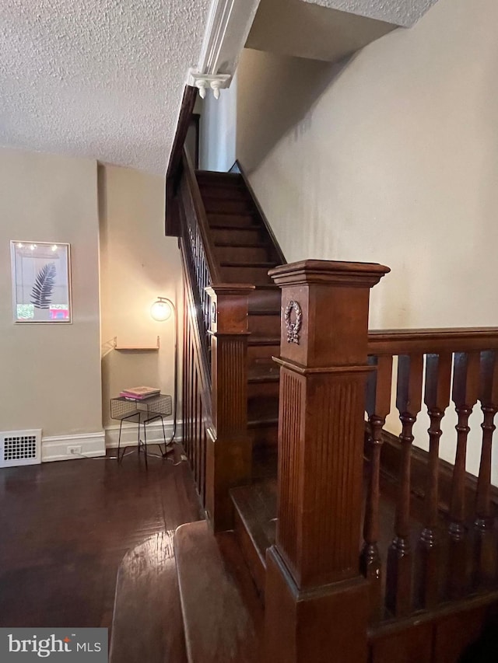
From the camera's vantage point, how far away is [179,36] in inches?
67.7

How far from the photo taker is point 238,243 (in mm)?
3232

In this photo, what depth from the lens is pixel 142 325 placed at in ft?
12.0

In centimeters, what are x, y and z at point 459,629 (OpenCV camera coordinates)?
(59, 84, 106)

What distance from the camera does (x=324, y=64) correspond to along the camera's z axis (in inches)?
98.3

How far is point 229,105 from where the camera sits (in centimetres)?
455

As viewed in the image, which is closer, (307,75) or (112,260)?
(307,75)

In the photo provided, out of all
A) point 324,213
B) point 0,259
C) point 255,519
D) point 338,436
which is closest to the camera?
point 338,436

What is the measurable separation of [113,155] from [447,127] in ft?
8.62

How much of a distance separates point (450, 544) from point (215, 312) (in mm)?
1192

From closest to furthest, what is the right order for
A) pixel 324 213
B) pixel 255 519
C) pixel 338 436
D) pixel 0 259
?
1. pixel 338 436
2. pixel 255 519
3. pixel 324 213
4. pixel 0 259

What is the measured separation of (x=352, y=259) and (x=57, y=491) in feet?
8.53

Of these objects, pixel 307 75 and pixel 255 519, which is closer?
pixel 255 519

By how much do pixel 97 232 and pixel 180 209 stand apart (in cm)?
78

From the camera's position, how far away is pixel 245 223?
354 cm

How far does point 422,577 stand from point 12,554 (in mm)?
2065

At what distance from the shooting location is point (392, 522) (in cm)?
142

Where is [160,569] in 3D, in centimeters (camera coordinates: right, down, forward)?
(-38, 101, 161)

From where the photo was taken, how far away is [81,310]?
331 cm

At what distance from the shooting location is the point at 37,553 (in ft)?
6.72

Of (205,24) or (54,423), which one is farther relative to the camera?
(54,423)

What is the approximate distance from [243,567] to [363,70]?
250 centimetres

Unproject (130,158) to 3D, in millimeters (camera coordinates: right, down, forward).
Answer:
(-1013, -1475, 3227)
